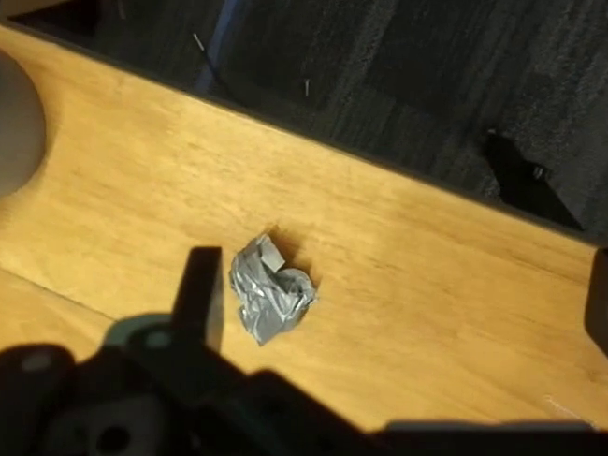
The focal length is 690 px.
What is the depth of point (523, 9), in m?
1.19
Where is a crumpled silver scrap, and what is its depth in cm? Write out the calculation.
Pixel: (270, 292)
Opposite edges: (233, 257), (297, 323)
Span in the image = sqrt((297 - 233)**2 + (323 - 257)**2) = 92 px
Physical span ~ 4.9 cm
Distance from the camera = focal length * physical span / span in the image = 690 * 4.9 / 92 = 36.8 cm
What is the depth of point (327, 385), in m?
0.38
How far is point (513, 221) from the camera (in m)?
0.34
